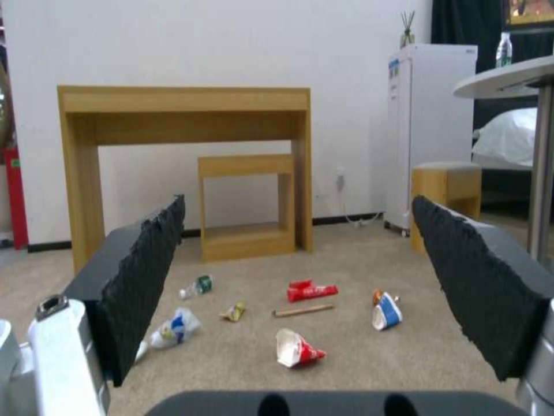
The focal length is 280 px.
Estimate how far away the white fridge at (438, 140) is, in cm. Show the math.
Actual span ≈ 61.3 cm
Opposite edges: (387, 139), (471, 142)
Span in pixels = sqrt((471 - 387)^2 + (142 - 139)^2) = 84 px
Distance from the camera = focal length * actual span / span in pixels = 280 * 61.3 / 84 = 204.3 cm
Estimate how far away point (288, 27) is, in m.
2.298
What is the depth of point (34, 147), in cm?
194.7
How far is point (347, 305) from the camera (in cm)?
116.2
